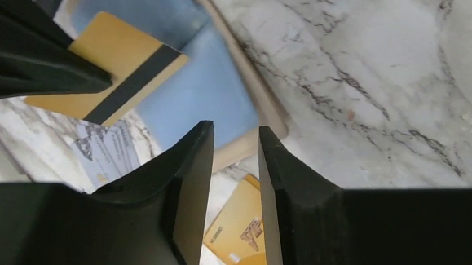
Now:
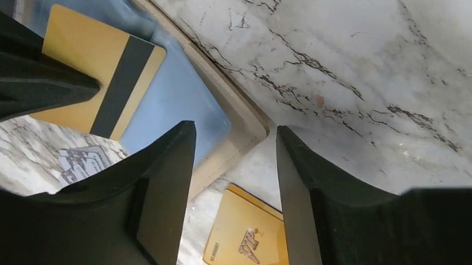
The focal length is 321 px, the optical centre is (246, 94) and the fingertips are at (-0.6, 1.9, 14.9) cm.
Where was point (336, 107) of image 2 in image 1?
[364, 122]
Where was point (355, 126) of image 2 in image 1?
[376, 141]
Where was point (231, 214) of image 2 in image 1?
[243, 203]
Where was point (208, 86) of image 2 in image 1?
[244, 83]
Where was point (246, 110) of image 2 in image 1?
[272, 109]
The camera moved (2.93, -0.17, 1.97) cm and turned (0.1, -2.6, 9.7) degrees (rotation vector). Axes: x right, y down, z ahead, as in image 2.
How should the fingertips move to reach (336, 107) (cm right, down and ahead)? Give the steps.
Same point in image 1: (364, 122)
Lens distortion: small
Without the rotation = (364, 122) rotated by (-0.1, 2.6, -9.7) degrees = (384, 101)
Parallax in x = 384 − 336 = 48 px
Pixels from centre = 384 − 246 = 138 px
Depth = (focal length × move right − pixels from centre × move ahead) / parallax = (321 × 2.93 − 138 × 1.97) / 48 = (940.53 − 271.86) / 48 = 668.67 / 48 = 13.9 cm
Right of the camera = (x − centre x) × depth / focal length = (336 − 246) × 13.9 / 321 = 3.9 cm
Down from the camera = (y − centre y) × depth / focal length = (107 − 94) × 13.9 / 321 = 0.6 cm
Offset = (right, down, depth) − fingertips = (3.9, 0.6, 13.9) − (-0.6, 1.9, 14.9) = (4.5, -1.3, -1.0) cm
Between the fingers? maybe
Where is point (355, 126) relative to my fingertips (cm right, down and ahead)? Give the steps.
Same point in image 1: (376, 141)
Lens distortion: small
Without the rotation = (376, 141) rotated by (-0.1, 2.6, -9.7) degrees = (400, 118)
Parallax in x = 400 − 355 = 45 px
Pixels from centre = 400 − 246 = 154 px
Depth = (focal length × move right − pixels from centre × move ahead) / parallax = (321 × 2.93 − 154 × 1.97) / 45 = (940.53 − 303.38) / 45 = 637.15 / 45 = 14.2 cm
Right of the camera = (x − centre x) × depth / focal length = (355 − 246) × 14.2 / 321 = 4.8 cm
Down from the camera = (y − centre y) × depth / focal length = (126 − 94) × 14.2 / 321 = 1.4 cm
Offset = (right, down, depth) − fingertips = (4.8, 1.4, 14.2) − (-0.6, 1.9, 14.9) = (5.4, -0.5, -0.7) cm
Between the fingers? no
